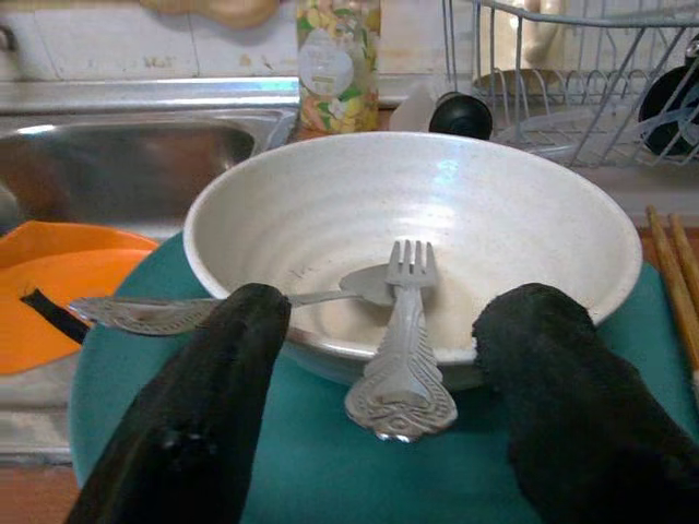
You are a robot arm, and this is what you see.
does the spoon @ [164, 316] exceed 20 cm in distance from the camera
no
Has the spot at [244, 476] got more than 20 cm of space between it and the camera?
no
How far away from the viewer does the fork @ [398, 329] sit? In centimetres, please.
12.1
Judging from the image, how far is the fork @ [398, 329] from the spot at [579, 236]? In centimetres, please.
9.8
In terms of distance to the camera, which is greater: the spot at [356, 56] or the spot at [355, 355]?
spot at [356, 56]
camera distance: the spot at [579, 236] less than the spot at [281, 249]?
yes
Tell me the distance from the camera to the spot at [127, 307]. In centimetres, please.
11.3
